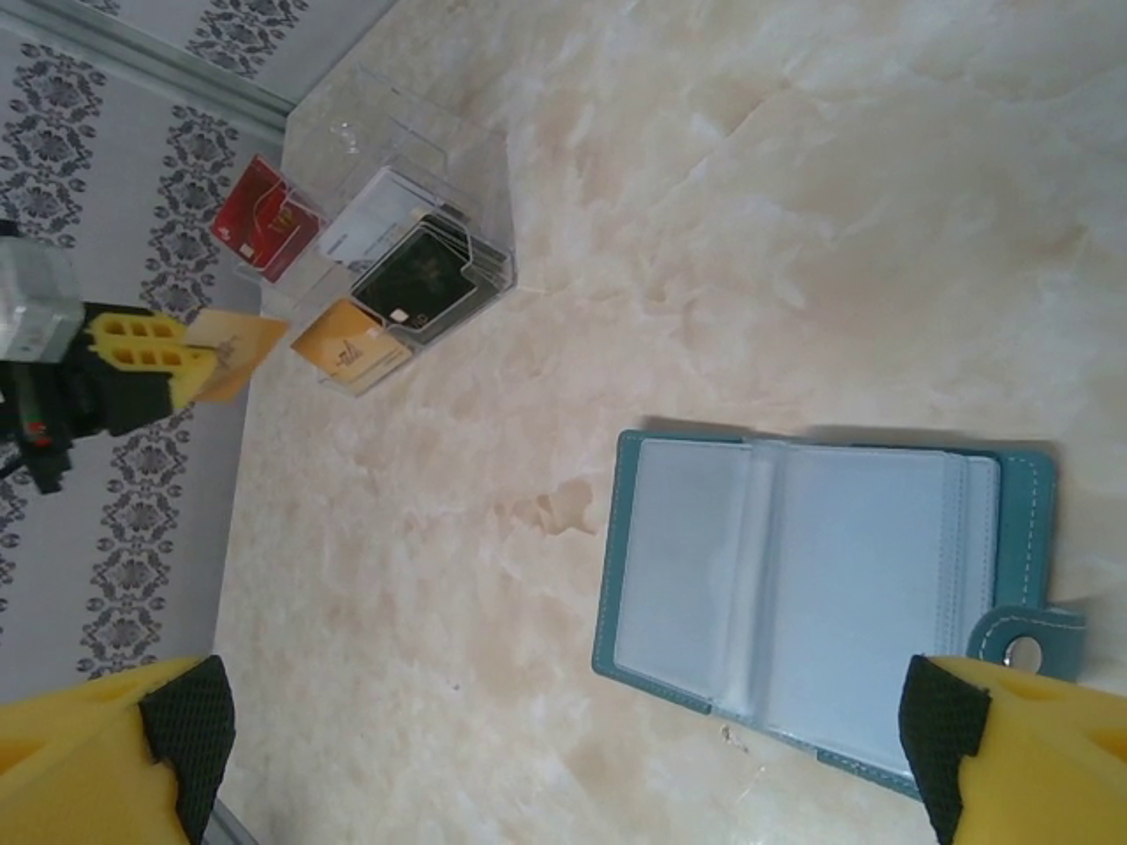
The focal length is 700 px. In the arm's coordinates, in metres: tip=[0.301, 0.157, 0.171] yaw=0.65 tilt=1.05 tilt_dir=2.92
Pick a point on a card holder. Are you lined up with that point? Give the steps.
Card holder: at (810, 590)
Where the gripper would land, going straight down: (987, 650)
Gap right in the picture: about -0.048 m
Gap up in the picture: about 0.019 m
Picture right, in the arm's axes = (cos(yaw), sin(yaw)) = (cos(0.65), sin(0.65)) = (0.796, 0.605)
Picture up, in the arm's axes = (-sin(yaw), cos(yaw)) = (-0.605, 0.796)
Move = gap right * picture right + gap up * picture up = -0.048 * (0.796, 0.605) + 0.019 * (-0.605, 0.796) = (-0.050, -0.014) m
Goal = tip + move = (0.301, 0.157) + (-0.050, -0.014) = (0.251, 0.143) m
Distance to move = sqrt((-0.050)^2 + (-0.014)^2) = 0.052 m
Lined up (within 0.02 m)? 0.052 >= 0.02, so no
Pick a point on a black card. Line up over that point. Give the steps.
Black card: at (423, 282)
Where the gripper would land, going straight down: (987, 650)
Gap right in the picture: about -0.254 m
Gap up in the picture: about 0.202 m
Picture right, in the arm's axes = (cos(yaw), sin(yaw)) = (cos(0.65), sin(0.65)) = (0.796, 0.605)
Picture up, in the arm's axes = (-sin(yaw), cos(yaw)) = (-0.605, 0.796)
Move = gap right * picture right + gap up * picture up = -0.254 * (0.796, 0.605) + 0.202 * (-0.605, 0.796) = (-0.324, 0.007) m
Goal = tip + move = (0.301, 0.157) + (-0.324, 0.007) = (-0.023, 0.164) m
Distance to move = sqrt((-0.324)^2 + 0.007^2) = 0.324 m
Lined up already (within 0.02 m)? 0.324 >= 0.02, so no
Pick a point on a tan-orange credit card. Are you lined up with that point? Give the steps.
Tan-orange credit card: at (238, 347)
Where the gripper would land, going straight down: (987, 650)
Gap right in the picture: about -0.336 m
Gap up in the picture: about 0.168 m
Picture right, in the arm's axes = (cos(yaw), sin(yaw)) = (cos(0.65), sin(0.65)) = (0.796, 0.605)
Picture up, in the arm's axes = (-sin(yaw), cos(yaw)) = (-0.605, 0.796)
Move = gap right * picture right + gap up * picture up = -0.336 * (0.796, 0.605) + 0.168 * (-0.605, 0.796) = (-0.369, -0.070) m
Goal = tip + move = (0.301, 0.157) + (-0.369, -0.070) = (-0.068, 0.087) m
Distance to move = sqrt((-0.369)^2 + (-0.070)^2) = 0.376 m
Lined up (within 0.02 m)? 0.376 >= 0.02, so no
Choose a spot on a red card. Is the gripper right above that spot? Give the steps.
Red card: at (265, 220)
Where the gripper would land, going straight down: (987, 650)
Gap right in the picture: about -0.350 m
Gap up in the picture: about 0.263 m
Picture right, in the arm's axes = (cos(yaw), sin(yaw)) = (cos(0.65), sin(0.65)) = (0.796, 0.605)
Picture up, in the arm's axes = (-sin(yaw), cos(yaw)) = (-0.605, 0.796)
Move = gap right * picture right + gap up * picture up = -0.350 * (0.796, 0.605) + 0.263 * (-0.605, 0.796) = (-0.438, -0.002) m
Goal = tip + move = (0.301, 0.157) + (-0.438, -0.002) = (-0.137, 0.155) m
Distance to move = sqrt((-0.438)^2 + (-0.002)^2) = 0.438 m
Lined up (within 0.02 m)? 0.438 >= 0.02, so no
